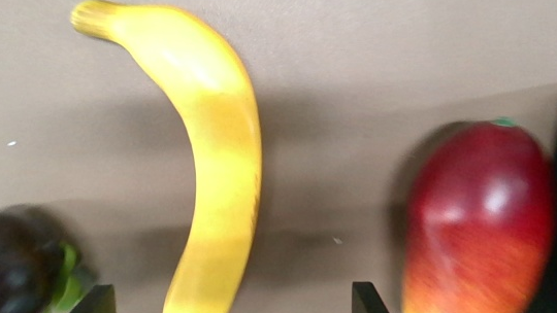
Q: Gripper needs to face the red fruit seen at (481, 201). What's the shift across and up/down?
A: 106 mm to the right and 35 mm up, roughly.
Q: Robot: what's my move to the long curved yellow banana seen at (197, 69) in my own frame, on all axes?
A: 18 mm to the left, 93 mm up and 23 mm forward.
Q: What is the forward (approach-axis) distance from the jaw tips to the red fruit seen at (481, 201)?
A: About 11 mm.
